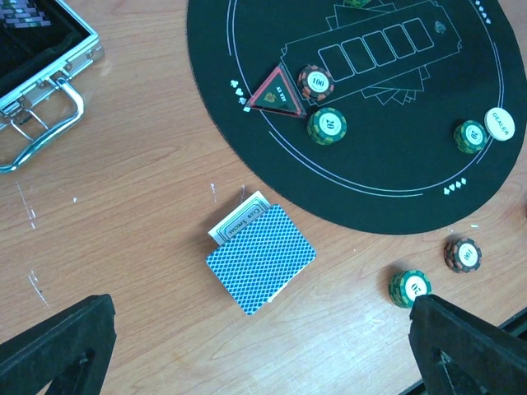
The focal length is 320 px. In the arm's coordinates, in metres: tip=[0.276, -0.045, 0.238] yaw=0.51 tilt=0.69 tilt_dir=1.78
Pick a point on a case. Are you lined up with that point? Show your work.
Case: pixel (43, 57)
Spot straight below the gripper: (205, 285)
Error right in the picture ≈ -0.155 m
Error up in the picture ≈ 0.198 m
Picture right, in the arm's axes = (cos(yaw), sin(yaw)) = (cos(0.51), sin(0.51)) = (0.873, 0.488)
Picture up, in the arm's axes = (-sin(yaw), cos(yaw)) = (-0.488, 0.873)
Move = error right * picture right + error up * picture up = -0.155 * (0.873, 0.488) + 0.198 * (-0.488, 0.873) = (-0.232, 0.097) m
New position = tip + move = (0.276, -0.045) + (-0.232, 0.097) = (0.044, 0.052) m
Distance to move = sqrt((-0.232)^2 + 0.097^2) = 0.251 m
Lined up (within 0.02 m)? 0.251 >= 0.02, so no
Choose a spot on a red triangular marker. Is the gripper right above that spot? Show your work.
Red triangular marker: pixel (275, 96)
Spot straight below the gripper: (205, 285)
Error right in the picture ≈ 0.068 m
Error up in the picture ≈ 0.206 m
Picture right, in the arm's axes = (cos(yaw), sin(yaw)) = (cos(0.51), sin(0.51)) = (0.873, 0.488)
Picture up, in the arm's axes = (-sin(yaw), cos(yaw)) = (-0.488, 0.873)
Move = error right * picture right + error up * picture up = 0.068 * (0.873, 0.488) + 0.206 * (-0.488, 0.873) = (-0.041, 0.213) m
New position = tip + move = (0.276, -0.045) + (-0.041, 0.213) = (0.235, 0.168) m
Distance to move = sqrt((-0.041)^2 + 0.213^2) = 0.217 m
Lined up (within 0.02 m)? 0.217 >= 0.02, so no
